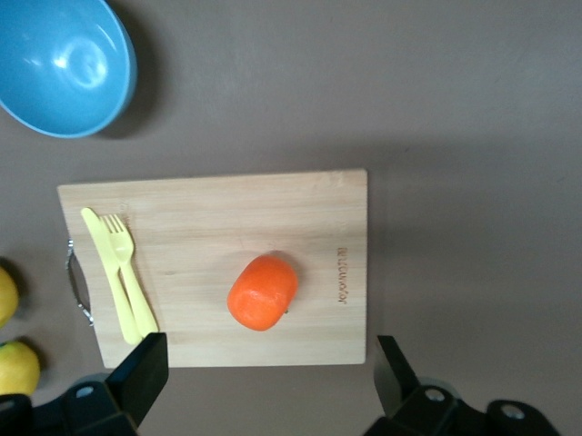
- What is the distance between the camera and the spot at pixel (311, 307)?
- I'd estimate 411 mm.
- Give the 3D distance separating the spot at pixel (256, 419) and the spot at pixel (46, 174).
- Approximately 400 mm.
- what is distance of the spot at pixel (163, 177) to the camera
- 381 mm or so.
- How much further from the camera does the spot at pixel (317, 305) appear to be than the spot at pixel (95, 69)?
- By about 71 mm.
